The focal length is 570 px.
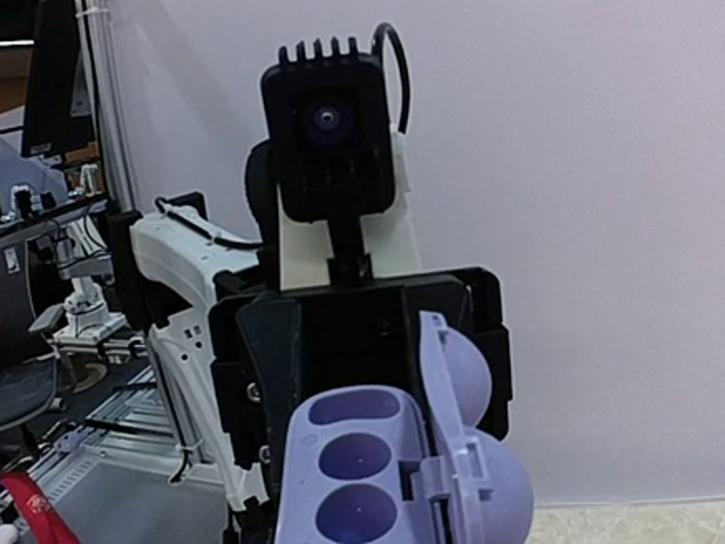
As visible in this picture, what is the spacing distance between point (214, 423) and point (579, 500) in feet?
1.554

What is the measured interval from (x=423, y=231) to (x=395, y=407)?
50.3cm

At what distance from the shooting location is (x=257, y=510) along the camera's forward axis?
0.466 metres

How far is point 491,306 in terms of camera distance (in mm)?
191

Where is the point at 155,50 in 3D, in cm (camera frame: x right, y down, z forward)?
(-25.2, -27.0, 62.3)

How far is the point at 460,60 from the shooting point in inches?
21.07

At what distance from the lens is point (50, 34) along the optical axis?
0.598 metres

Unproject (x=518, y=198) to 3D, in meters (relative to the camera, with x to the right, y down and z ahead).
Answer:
(0.160, -0.076, 0.565)

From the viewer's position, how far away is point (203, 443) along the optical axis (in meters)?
0.802

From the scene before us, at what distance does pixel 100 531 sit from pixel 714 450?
0.805m

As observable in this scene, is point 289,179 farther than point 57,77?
No

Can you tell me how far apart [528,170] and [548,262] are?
0.331 feet

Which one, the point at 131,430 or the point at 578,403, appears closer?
the point at 578,403

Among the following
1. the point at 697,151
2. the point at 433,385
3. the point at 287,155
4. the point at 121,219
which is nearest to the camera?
the point at 433,385

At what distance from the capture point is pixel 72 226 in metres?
0.853

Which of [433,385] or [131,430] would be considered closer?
[433,385]

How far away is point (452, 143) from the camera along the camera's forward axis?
56.6cm

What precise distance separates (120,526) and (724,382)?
0.785m

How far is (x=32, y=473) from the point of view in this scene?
31.05 inches

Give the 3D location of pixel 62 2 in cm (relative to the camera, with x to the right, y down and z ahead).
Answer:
(-37.9, -34.1, 59.2)

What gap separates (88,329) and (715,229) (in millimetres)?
1293

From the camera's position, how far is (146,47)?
2.050ft

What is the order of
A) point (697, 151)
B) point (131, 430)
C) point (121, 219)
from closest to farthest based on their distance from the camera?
point (121, 219)
point (697, 151)
point (131, 430)
